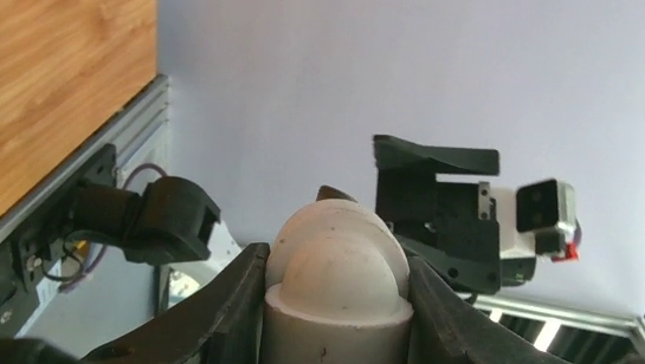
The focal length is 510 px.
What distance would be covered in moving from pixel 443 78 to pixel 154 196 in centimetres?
45.3

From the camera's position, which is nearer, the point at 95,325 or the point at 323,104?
the point at 95,325

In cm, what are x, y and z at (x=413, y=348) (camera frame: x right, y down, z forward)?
(2.0, 3.6, 10.8)

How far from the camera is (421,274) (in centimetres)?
11.6

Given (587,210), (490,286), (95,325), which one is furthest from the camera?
(587,210)

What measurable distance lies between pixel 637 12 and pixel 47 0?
712 mm

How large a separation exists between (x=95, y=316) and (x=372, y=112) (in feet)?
1.60

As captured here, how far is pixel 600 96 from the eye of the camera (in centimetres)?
74.5

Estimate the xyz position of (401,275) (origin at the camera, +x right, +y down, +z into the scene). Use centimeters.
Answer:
(1.8, 2.2, 11.6)

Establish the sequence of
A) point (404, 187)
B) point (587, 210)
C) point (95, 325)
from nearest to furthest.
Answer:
1. point (404, 187)
2. point (95, 325)
3. point (587, 210)

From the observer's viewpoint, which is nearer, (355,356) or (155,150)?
(355,356)

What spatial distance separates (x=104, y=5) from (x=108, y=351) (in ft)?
1.79

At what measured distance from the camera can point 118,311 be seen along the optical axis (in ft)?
2.55

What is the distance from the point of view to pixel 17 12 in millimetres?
398

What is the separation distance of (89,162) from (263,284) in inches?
20.01

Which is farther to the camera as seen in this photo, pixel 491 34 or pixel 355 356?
pixel 491 34

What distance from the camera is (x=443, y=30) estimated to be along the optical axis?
721 mm

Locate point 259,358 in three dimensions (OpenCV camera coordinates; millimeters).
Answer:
(-14, 39, 111)

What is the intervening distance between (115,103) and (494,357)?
0.61 metres

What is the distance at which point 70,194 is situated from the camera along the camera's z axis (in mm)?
526

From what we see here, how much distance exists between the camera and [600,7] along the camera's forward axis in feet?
2.25

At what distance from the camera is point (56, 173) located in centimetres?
50.5

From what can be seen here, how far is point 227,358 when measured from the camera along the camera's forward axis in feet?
0.28
